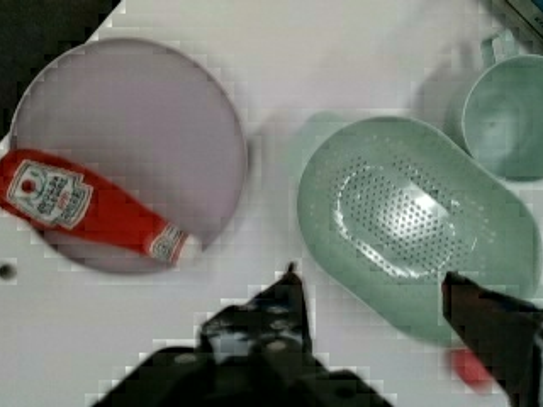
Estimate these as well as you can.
Need to know if the surface at (x=331, y=280) is further from the camera than the surface at (x=255, y=370). True or false?

true

Depth comparison between the surface at (x=282, y=380) and the strainer at (x=418, y=221): which is farther?

the strainer at (x=418, y=221)

The surface at (x=518, y=263) vs the surface at (x=172, y=360): how much deeper into the scene is the first (cm)? Round it. Don't use digits.

forty centimetres

If I'm looking through this camera, how far away is the surface at (x=459, y=356) (cm)? Round it. Don't use digits.

fifty-seven centimetres

depth from camera for the surface at (x=453, y=243)
In cm, please. Round it. Don't use digits.

fifty-three centimetres

